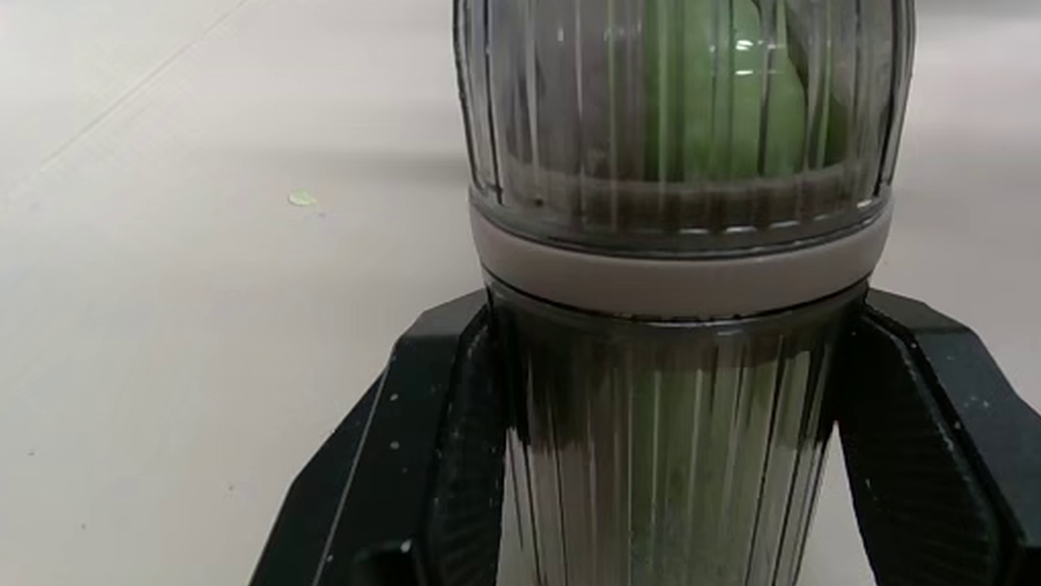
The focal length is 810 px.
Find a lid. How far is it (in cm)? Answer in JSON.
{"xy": [684, 9], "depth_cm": 7.0}
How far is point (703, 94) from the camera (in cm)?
7.0
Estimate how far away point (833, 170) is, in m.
0.074
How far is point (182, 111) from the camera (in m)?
0.264
